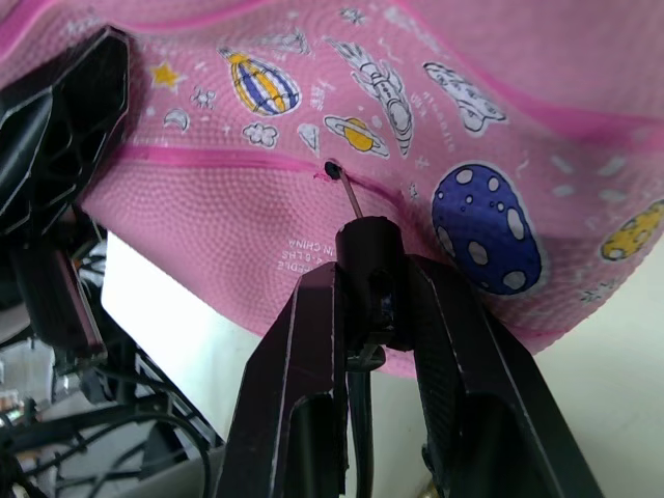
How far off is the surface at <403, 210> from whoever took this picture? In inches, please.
4.0 inches
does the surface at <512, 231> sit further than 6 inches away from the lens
no
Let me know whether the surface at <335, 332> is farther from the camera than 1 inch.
yes
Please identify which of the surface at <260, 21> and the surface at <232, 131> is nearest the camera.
the surface at <260, 21>
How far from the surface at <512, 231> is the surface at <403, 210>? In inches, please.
1.4 inches
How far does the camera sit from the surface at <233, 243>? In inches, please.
5.1 inches
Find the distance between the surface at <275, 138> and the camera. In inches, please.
4.4 inches
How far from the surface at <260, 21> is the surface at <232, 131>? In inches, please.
1.9 inches
